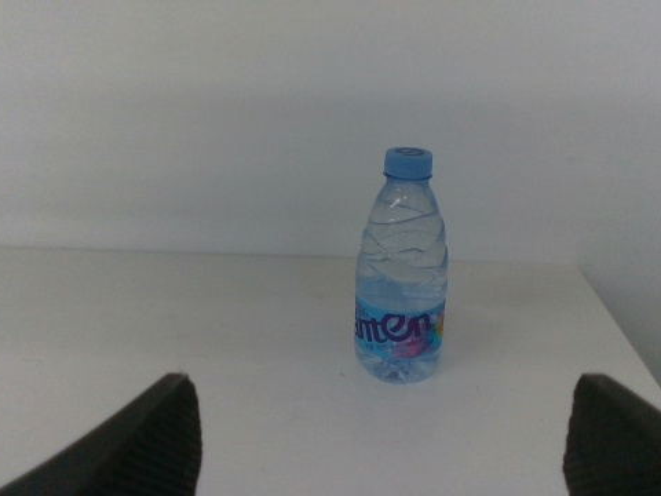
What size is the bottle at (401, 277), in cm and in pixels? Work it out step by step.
Real size: about 16.9 cm
Edge pixels: (397, 382), (407, 148)
Size in pixels = sqrt((407 - 397)^2 + (382 - 148)^2) = 234 px
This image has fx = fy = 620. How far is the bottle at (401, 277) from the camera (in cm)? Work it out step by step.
Distance = focal length * real size / size in pixels = 620 * 16.9 / 234 = 44.8 cm
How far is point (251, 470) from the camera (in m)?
0.372
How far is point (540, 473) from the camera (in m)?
0.380
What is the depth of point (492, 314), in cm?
56.7
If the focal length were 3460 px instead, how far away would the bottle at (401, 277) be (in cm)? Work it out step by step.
Distance = focal length * real size / size in pixels = 3460 * 16.9 / 234 = 249.9 cm
